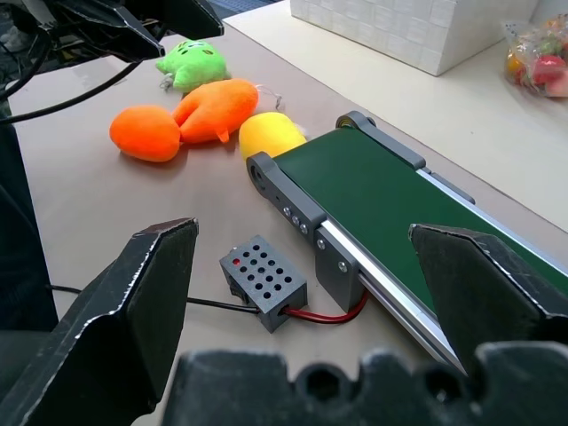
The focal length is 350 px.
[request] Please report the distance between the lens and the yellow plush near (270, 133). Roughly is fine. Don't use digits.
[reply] Three hundred fifty-five millimetres
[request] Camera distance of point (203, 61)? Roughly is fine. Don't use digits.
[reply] Four hundred seventy-two millimetres
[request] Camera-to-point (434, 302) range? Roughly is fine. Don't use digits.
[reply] Ninety-one millimetres
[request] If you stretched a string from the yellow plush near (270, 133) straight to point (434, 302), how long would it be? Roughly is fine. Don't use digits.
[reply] Two hundred eighty-seven millimetres
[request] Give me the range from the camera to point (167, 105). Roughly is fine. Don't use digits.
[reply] Four hundred eighty-five millimetres
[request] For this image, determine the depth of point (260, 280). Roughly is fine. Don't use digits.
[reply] Two hundred fifty-three millimetres
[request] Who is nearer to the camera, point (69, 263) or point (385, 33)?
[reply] Point (69, 263)
